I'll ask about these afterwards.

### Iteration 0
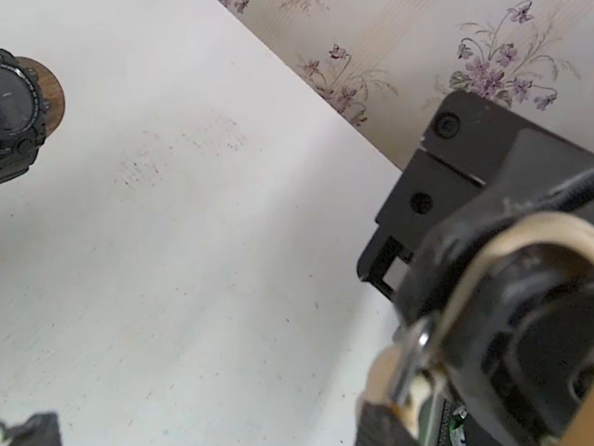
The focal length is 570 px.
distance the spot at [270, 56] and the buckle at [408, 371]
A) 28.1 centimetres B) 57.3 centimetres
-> B
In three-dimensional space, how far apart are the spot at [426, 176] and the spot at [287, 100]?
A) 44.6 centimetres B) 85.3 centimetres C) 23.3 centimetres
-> A

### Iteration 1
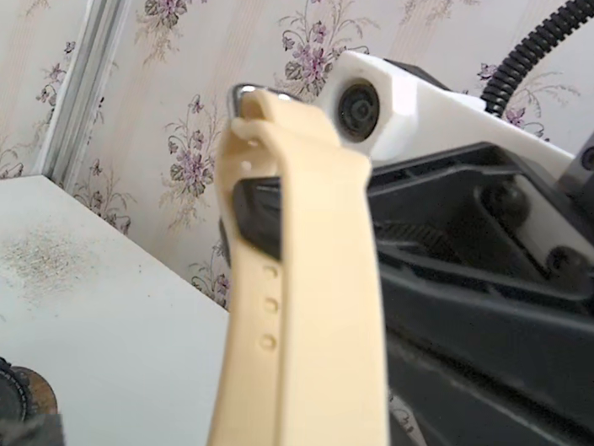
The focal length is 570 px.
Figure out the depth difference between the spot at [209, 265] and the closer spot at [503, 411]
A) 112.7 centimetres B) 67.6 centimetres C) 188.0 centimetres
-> B
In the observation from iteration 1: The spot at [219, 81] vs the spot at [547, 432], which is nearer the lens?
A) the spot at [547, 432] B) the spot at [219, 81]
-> A
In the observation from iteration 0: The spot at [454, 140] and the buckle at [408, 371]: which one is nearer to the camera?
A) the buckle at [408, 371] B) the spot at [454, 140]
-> A
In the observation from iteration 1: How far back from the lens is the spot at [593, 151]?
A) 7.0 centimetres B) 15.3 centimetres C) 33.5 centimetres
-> B
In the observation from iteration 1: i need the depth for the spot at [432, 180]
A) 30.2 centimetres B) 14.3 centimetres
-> B
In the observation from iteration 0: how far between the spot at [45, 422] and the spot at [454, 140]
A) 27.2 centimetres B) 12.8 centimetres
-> B
